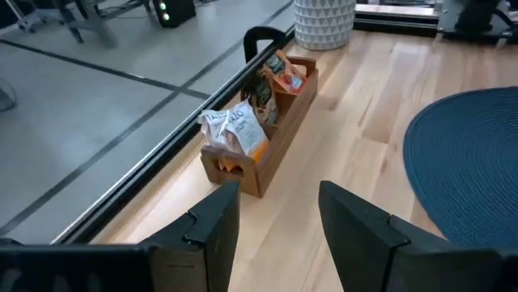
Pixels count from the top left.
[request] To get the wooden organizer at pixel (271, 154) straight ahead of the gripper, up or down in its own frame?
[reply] down
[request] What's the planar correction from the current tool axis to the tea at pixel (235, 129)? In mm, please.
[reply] left by 42 mm / down by 31 mm
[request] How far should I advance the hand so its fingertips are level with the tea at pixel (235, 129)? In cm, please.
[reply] approximately 21 cm
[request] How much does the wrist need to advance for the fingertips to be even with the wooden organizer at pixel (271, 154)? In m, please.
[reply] approximately 0.21 m
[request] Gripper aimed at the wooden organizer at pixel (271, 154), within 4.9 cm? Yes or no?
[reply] no
